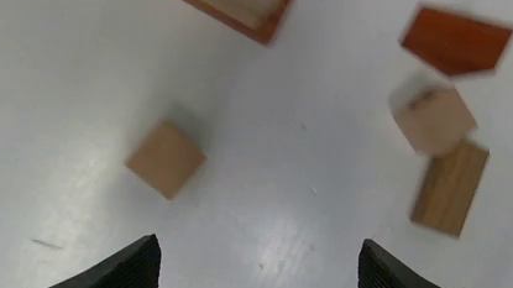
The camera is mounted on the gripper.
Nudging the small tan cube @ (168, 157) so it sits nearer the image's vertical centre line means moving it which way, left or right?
right
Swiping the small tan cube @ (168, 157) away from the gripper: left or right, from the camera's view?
left
